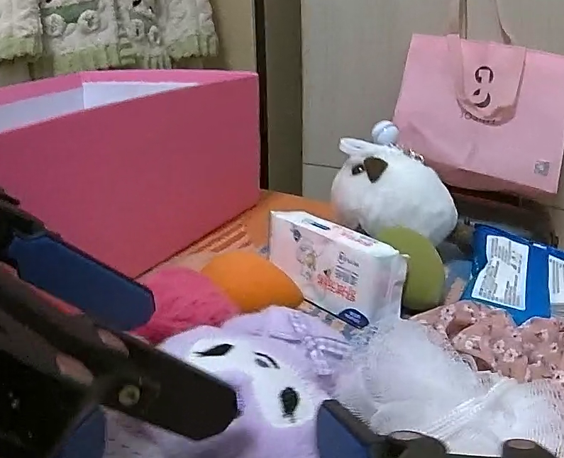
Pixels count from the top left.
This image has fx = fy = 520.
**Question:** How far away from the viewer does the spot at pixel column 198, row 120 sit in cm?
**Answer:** 33.6

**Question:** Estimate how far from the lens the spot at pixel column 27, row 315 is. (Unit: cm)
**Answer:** 8.1

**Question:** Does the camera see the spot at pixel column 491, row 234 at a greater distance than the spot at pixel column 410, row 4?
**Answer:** no

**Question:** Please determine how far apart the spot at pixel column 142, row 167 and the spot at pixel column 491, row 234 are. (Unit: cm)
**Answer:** 22.2

